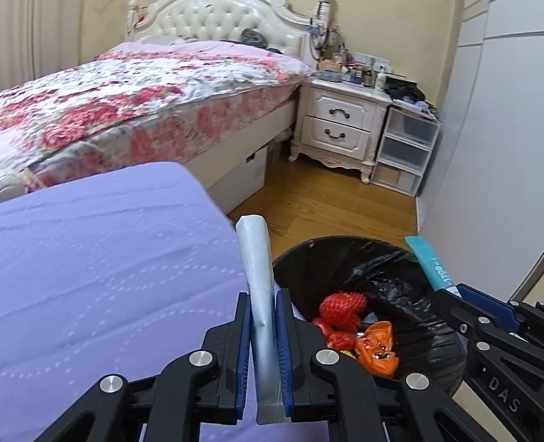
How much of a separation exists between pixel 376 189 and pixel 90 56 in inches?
123.11

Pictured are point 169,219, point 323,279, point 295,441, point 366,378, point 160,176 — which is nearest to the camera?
point 366,378

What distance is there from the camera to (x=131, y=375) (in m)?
0.153

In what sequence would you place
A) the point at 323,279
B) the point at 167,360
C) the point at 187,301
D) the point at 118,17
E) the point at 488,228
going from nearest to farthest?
1. the point at 167,360
2. the point at 187,301
3. the point at 323,279
4. the point at 488,228
5. the point at 118,17

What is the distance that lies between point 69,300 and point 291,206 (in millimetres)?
1317

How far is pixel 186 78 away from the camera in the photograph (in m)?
0.879

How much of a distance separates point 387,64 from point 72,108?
6.189ft

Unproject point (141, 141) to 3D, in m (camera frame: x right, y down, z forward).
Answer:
(-0.324, -0.201, 0.657)

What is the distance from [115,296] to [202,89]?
0.829m

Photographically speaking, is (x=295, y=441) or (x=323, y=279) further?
(x=323, y=279)

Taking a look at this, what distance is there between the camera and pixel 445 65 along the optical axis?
150.0 cm

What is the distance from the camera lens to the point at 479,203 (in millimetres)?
704

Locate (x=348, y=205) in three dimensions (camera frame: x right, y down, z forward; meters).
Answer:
(0.414, -0.088, 1.551)

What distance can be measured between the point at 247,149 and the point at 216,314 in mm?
1157

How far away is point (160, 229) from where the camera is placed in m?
0.270

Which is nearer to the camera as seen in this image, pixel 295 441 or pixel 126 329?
pixel 295 441

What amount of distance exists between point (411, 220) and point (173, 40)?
2145 millimetres

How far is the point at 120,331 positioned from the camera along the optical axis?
6.97 inches

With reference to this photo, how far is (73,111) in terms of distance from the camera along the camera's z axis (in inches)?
21.88

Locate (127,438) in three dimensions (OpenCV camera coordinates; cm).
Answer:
(-3.5, 5.3, 5.0)

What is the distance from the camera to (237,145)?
1175 millimetres

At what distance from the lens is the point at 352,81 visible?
5.461ft

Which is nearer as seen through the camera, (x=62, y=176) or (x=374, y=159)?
(x=62, y=176)
